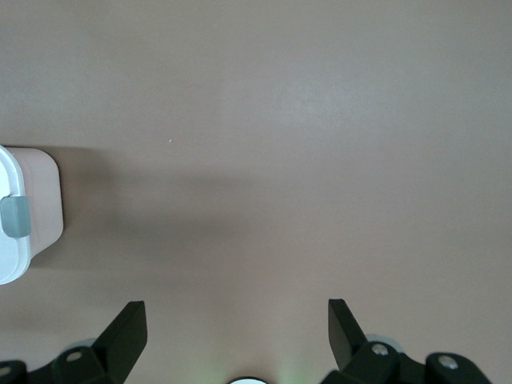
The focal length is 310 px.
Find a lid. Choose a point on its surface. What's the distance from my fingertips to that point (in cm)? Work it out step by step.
Where the fingertips would meet: at (237, 306), depth ~ 16.4 cm
Lid: at (14, 214), depth ~ 47.0 cm
Ahead = object depth - fingertip depth = 47.0 - 16.4 = 30.6 cm
Right of the fingertips ~ -36.2 cm
Down from the fingertips ~ -2.8 cm
Straight-line distance = sqrt(ahead**2 + right**2 + down**2) = sqrt(30.6**2 + (-36.2)**2 + (-2.8)**2) = 47.5 cm
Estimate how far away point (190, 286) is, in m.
0.658
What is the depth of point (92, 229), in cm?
63.7
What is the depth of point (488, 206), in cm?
61.2
